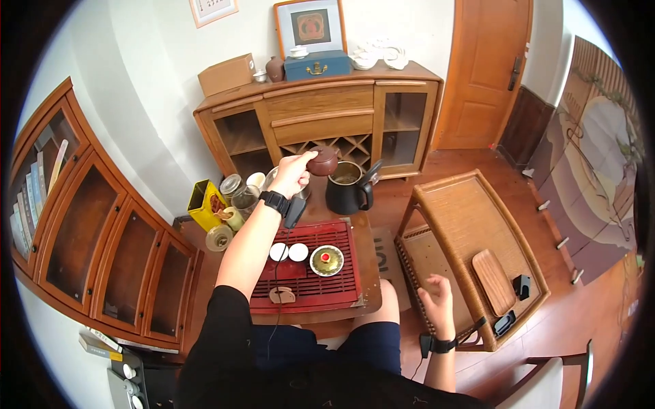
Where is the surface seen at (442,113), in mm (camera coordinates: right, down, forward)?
(972, -804, 1480)

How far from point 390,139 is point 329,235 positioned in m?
1.542

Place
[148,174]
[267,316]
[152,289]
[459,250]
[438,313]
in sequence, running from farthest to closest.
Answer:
[148,174] → [152,289] → [459,250] → [267,316] → [438,313]

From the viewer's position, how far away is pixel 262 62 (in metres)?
1.004

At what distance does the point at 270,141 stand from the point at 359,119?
530 mm

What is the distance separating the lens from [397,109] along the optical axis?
5.302ft

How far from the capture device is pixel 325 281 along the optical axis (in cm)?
55.3

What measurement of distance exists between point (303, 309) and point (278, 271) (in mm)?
130

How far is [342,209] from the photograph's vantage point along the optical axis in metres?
0.735

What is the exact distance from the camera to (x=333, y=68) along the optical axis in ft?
2.868

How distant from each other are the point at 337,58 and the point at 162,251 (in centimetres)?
147.2

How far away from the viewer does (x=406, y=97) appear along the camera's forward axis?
143.1cm

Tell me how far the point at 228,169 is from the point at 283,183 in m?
0.987

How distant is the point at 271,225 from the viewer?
42.3cm

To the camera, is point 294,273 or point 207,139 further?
point 207,139

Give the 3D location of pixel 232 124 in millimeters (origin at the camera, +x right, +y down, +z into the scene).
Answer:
(-720, -618, 1354)

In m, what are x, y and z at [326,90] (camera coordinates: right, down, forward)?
(-0.013, -0.605, 0.970)

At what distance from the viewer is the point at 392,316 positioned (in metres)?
0.636

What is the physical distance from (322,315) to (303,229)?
0.263 meters

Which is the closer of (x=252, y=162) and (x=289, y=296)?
(x=289, y=296)

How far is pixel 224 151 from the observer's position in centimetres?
113.9

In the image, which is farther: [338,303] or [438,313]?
[338,303]

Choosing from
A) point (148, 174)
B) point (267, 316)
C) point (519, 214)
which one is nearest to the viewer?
point (267, 316)
